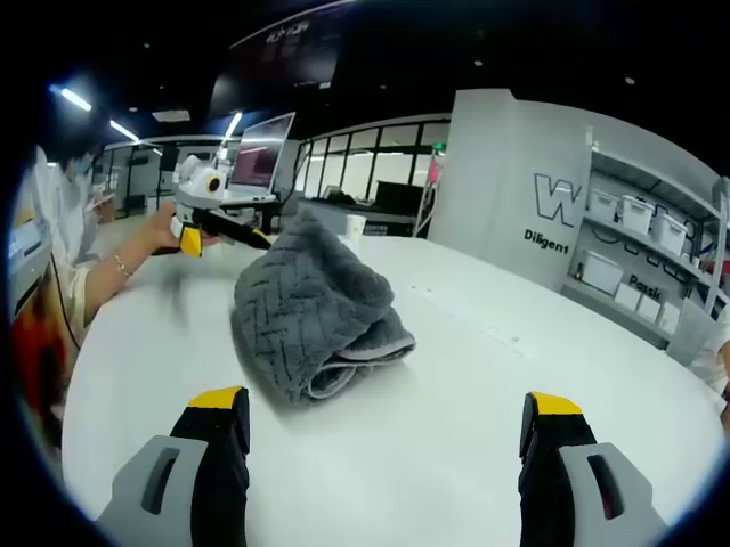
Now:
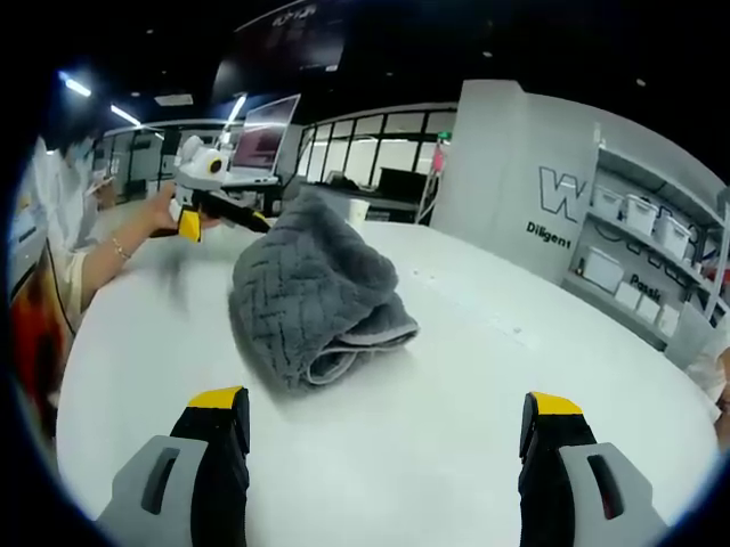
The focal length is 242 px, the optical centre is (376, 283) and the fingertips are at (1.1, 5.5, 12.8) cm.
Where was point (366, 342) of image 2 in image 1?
[365, 357]
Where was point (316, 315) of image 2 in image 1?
[315, 332]
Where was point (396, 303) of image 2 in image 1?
[392, 319]
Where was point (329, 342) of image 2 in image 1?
[328, 358]
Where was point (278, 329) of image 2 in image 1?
[280, 347]
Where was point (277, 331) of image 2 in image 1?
[279, 348]
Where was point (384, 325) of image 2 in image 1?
[382, 340]
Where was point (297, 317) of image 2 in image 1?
[298, 334]
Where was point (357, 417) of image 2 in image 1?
[357, 429]
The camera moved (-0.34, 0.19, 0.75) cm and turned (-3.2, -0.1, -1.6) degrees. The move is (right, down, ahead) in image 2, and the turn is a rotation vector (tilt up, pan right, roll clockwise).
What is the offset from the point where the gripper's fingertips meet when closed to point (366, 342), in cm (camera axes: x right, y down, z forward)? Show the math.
Match in image 1: (365, 357)
Lens distortion: small
Corrected for the turn = (365, 357) rotated by (3.2, 0.1, 1.6) degrees = (364, 342)
Disparity in x = 364 - 366 = -2 px, too small to triangulate
Depth by eye: about 19.3 cm
Right of the camera = (x - centre x) * depth / focal length = (366 - 376) * 19.3 / 242 = -0.8 cm
Down from the camera = (y - centre y) * depth / focal length = (342 - 283) * 19.3 / 242 = 4.7 cm
From the fingertips = (right, down, depth) - fingertips = (-0.8, 4.7, 19.3) - (1.1, 5.5, 12.8) = (-1.9, -0.8, 6.5) cm
Would closing now pinch that exact spot? no
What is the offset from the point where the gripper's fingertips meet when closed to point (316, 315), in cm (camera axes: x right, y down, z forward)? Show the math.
Match in image 1: (315, 332)
Lens distortion: small
Corrected for the turn = (315, 332) rotated by (3.2, 0.1, 1.6) degrees = (315, 316)
Disparity in x = 315 - 316 = -1 px, too small to triangulate
Depth by eye: about 16.6 cm
Right of the camera: about -4.3 cm
Down from the camera: about 2.2 cm
From the fingertips = (right, down, depth) - fingertips = (-4.3, 2.2, 16.6) - (1.1, 5.5, 12.8) = (-5.4, -3.3, 3.8) cm
Would closing now pinch that exact spot? no
